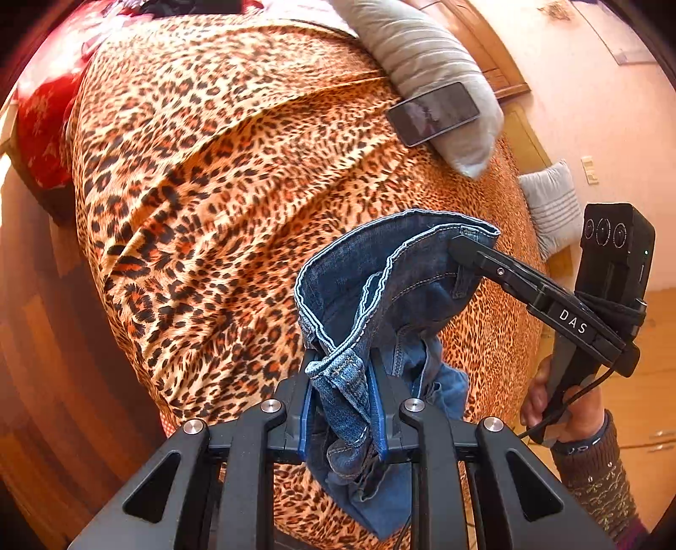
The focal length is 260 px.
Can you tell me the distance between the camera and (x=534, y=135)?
1066 mm

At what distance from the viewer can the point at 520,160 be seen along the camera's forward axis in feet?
3.954

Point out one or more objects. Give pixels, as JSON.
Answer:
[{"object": "phone", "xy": [435, 112]}, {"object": "leopard-print bed cover", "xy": [237, 178]}, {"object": "blue denim pants", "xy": [372, 305]}, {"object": "grey striped pillow", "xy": [427, 64]}]

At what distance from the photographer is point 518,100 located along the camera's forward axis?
990 mm

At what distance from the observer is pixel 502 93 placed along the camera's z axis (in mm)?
1014

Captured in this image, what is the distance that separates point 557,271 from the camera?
1346 mm
